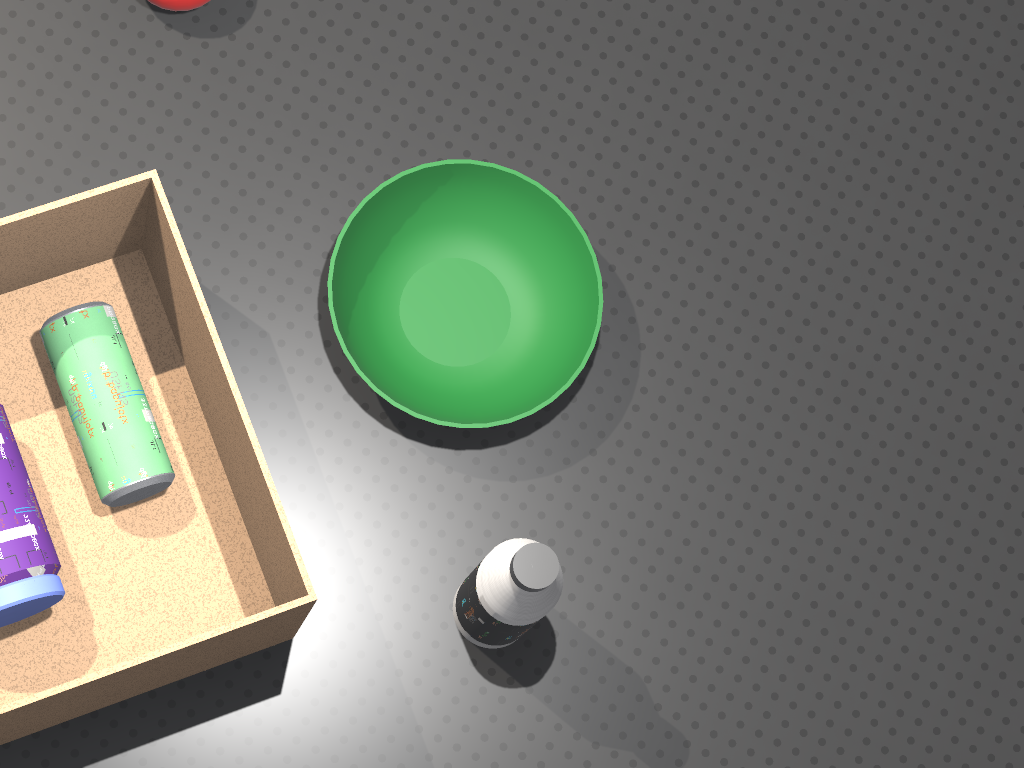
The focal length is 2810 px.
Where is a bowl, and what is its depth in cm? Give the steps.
Pixel: (465, 293)
Edges: (328, 294), (602, 294)
Span in pixels = 602 - 328 = 274 px
Actual span ~ 19.3 cm
Depth = focal length * actual span / span in pixels = 2810 * 19.3 / 274 = 197.9 cm
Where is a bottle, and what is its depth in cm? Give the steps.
Pixel: (508, 593)
Edges: (479, 564), (536, 621)
Span in pixels = sqrt((536 - 479)**2 + (621 - 564)**2) = 81 px
Actual span ~ 5.4 cm
Depth = focal length * actual span / span in pixels = 2810 * 5.4 / 81 = 187.3 cm
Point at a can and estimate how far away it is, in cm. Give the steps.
Pixel: (107, 403)
Edges: (71, 307), (142, 499)
Span in pixels = sqrt((142 - 71)**2 + (499 - 307)**2) = 205 px
Actual span ~ 13.9 cm
Depth = focal length * actual span / span in pixels = 2810 * 13.9 / 205 = 190.5 cm
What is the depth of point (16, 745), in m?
1.891
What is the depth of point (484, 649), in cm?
195.9
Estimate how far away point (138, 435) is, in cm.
189.9
